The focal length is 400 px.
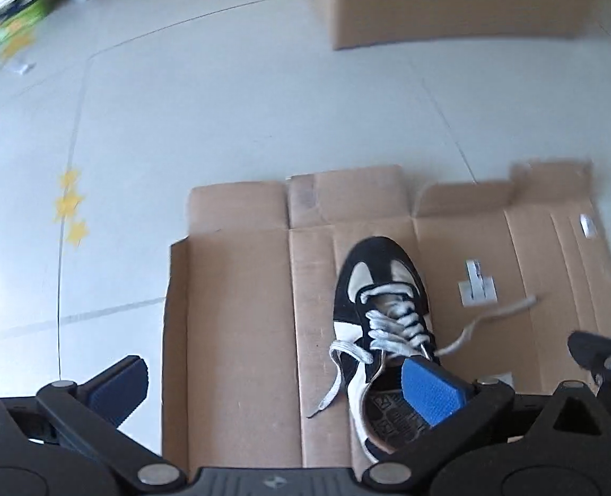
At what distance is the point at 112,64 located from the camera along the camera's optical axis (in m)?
0.682

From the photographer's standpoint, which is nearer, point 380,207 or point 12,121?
point 380,207

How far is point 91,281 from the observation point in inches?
19.07

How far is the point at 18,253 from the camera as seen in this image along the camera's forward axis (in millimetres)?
516

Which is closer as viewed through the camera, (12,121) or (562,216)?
(562,216)

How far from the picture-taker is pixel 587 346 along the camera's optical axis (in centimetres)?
13.4

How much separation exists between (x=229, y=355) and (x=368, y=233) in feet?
0.716

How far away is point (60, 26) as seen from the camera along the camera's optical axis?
0.813 m

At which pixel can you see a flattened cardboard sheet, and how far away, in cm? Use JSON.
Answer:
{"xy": [231, 324], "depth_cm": 44.3}

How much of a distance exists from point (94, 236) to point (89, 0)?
0.851 m

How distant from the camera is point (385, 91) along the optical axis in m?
0.578

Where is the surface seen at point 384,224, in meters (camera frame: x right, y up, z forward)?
(0.097, 0.029, 0.479)

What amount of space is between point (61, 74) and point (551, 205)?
0.973m

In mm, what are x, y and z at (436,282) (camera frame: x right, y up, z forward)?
(154, -39, 446)

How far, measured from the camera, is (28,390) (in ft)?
1.390

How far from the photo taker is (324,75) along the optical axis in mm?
601

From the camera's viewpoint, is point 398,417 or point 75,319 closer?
point 398,417

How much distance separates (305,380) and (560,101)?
0.626 metres
